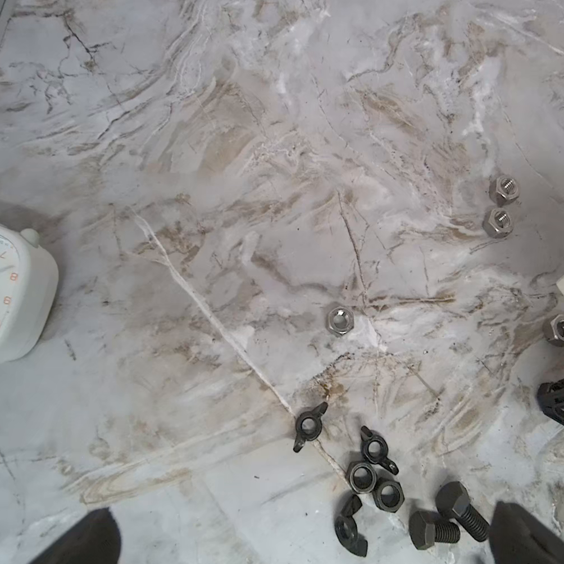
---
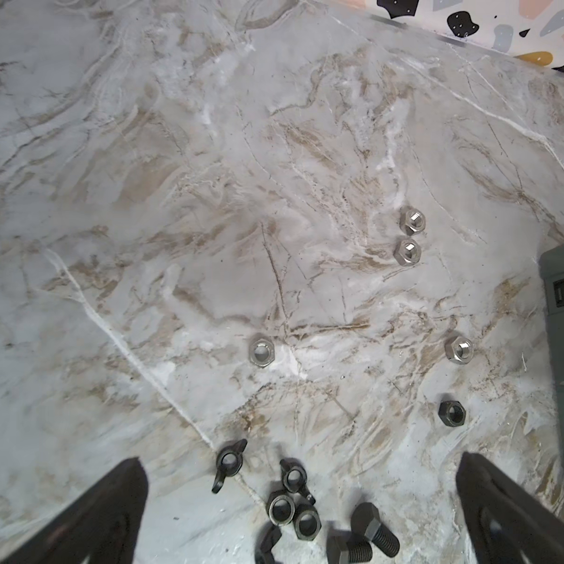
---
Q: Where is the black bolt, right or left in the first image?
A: Right
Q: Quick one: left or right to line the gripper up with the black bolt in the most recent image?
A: Right
